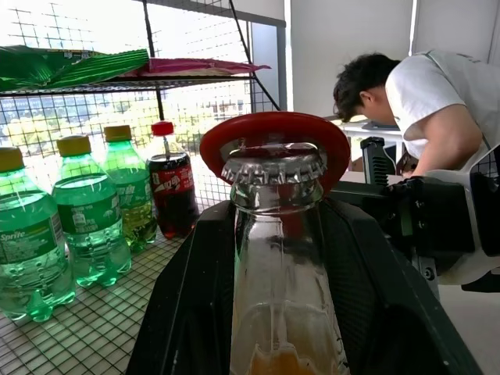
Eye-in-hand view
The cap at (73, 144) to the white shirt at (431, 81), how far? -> 90.3 cm
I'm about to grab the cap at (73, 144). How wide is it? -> 2.0 cm
